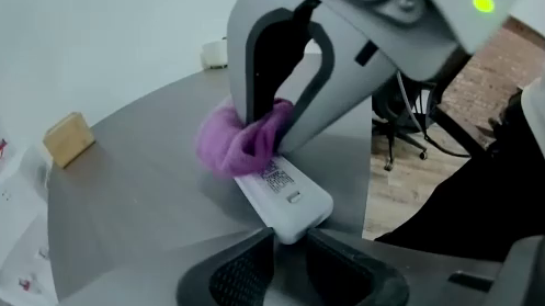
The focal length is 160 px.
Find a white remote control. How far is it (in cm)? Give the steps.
Location: (285, 193)
Endpoints: (258, 215), (308, 177)
Apparent size = √((308 − 258)² + (215 − 177)²) = 63 px
True size ≈ 4.1 cm
Distance from the camera = focal length × true size / apparent size = 160 × 4.1 / 63 = 10.4 cm
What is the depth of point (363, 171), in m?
0.153
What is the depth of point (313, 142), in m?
0.198
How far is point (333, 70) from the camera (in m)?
0.094
